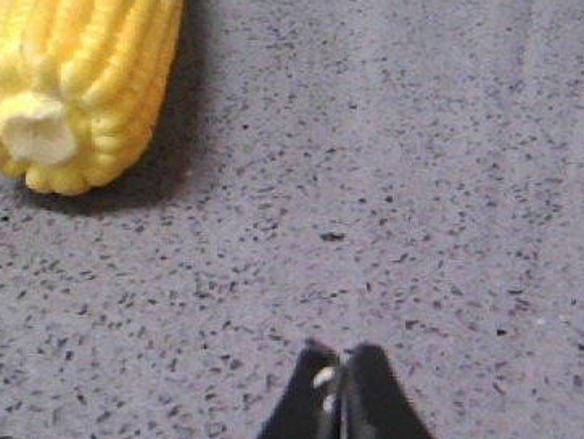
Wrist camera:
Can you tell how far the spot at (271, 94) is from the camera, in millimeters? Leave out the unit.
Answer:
262
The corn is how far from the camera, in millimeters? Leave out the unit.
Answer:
195
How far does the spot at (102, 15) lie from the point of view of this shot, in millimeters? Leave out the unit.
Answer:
206
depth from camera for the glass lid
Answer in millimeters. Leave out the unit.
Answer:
not found
